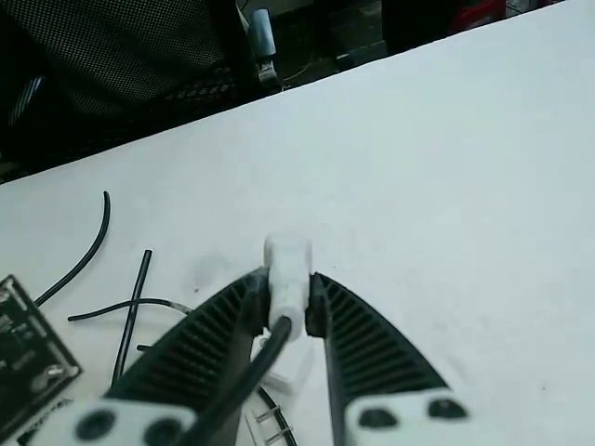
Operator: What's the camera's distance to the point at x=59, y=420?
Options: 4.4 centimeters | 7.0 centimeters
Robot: 7.0 centimeters
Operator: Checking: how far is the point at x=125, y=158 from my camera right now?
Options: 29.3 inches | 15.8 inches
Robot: 15.8 inches
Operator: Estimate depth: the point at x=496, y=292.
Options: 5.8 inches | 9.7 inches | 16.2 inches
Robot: 9.7 inches
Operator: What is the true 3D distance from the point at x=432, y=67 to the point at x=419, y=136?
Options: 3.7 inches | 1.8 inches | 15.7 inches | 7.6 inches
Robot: 3.7 inches
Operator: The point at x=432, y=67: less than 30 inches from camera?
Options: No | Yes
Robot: Yes
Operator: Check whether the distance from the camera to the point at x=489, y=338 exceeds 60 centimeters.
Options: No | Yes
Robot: No
